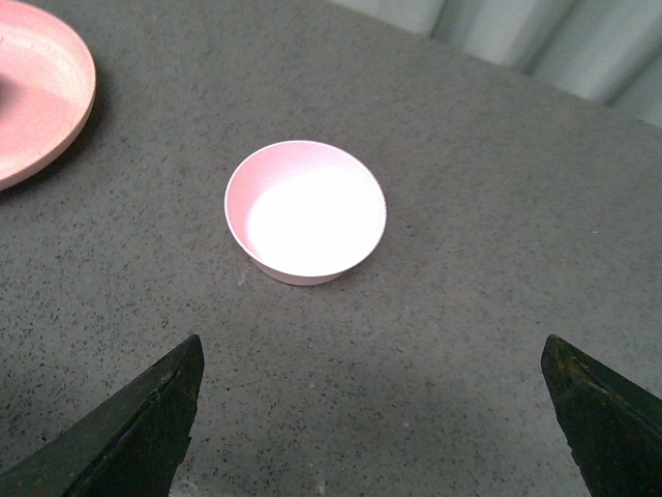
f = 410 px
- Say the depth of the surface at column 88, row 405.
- 26.7 centimetres
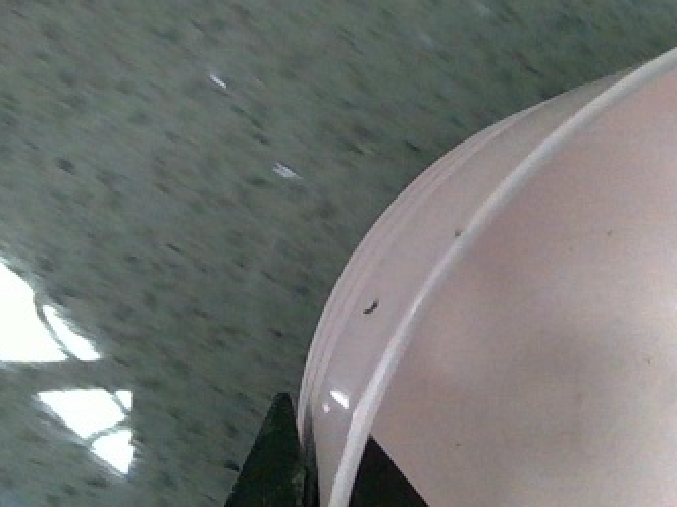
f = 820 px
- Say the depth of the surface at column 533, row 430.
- 15.2 centimetres
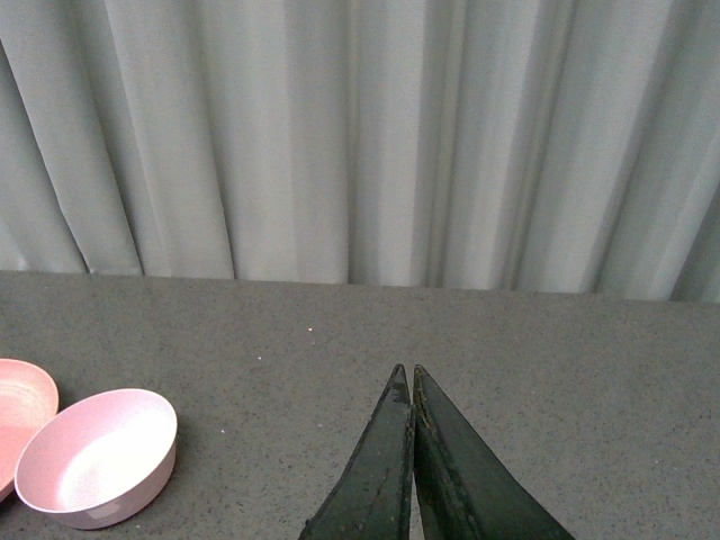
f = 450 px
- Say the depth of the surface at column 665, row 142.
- 59.2 centimetres
